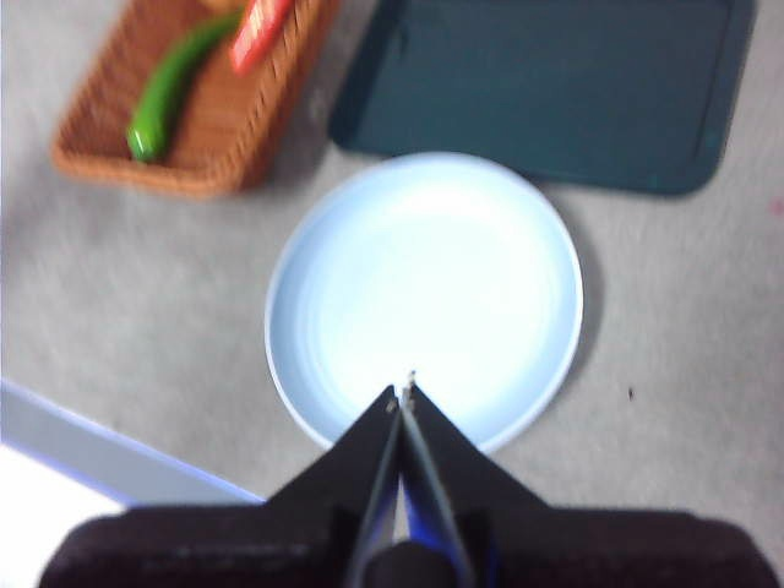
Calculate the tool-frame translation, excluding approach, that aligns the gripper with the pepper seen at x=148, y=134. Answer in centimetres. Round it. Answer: 20 centimetres left; 3 centimetres up.
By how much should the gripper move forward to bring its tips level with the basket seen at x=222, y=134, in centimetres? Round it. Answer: Approx. 36 centimetres.
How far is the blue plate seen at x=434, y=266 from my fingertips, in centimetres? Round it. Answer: Approx. 24 centimetres.
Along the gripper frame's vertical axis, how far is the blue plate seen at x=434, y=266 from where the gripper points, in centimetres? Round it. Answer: 4 centimetres down.
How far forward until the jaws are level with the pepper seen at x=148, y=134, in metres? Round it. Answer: Approx. 0.34 metres.
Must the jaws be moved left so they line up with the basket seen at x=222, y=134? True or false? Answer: True.
